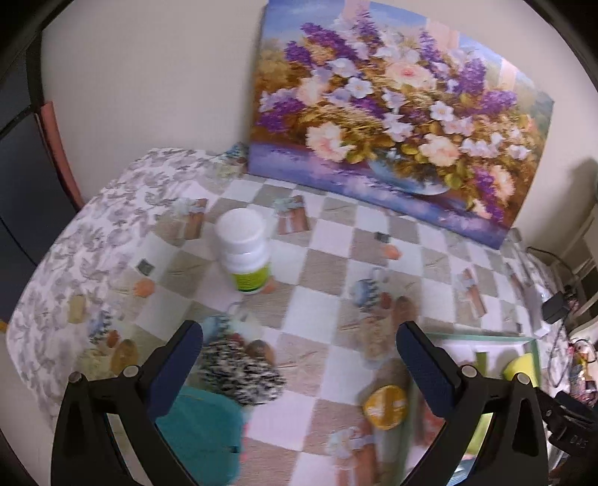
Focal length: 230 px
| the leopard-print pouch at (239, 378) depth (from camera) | 19 cm |
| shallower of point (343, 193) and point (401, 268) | point (401, 268) |
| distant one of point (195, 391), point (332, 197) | point (332, 197) |
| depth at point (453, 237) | 39 cm |
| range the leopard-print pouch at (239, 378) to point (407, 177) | 40 cm |
